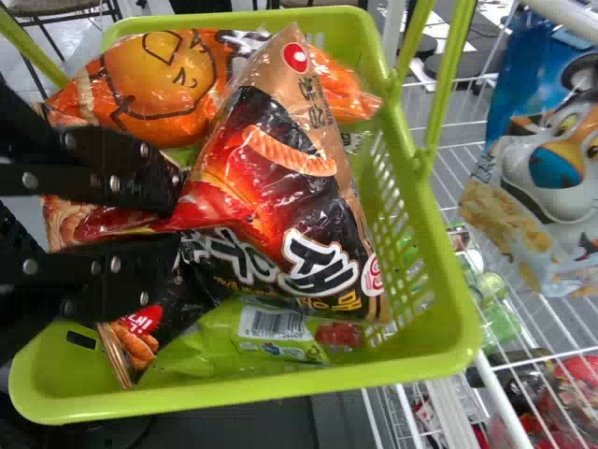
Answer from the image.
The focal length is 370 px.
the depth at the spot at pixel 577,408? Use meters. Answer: about 0.38 m
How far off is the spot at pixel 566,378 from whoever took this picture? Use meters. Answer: about 0.39 m
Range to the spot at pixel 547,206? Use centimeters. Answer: about 36 cm
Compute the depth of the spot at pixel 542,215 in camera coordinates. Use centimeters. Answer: about 37 cm
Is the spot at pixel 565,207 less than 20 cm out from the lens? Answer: no
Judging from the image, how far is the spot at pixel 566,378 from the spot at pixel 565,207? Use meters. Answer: about 0.19 m
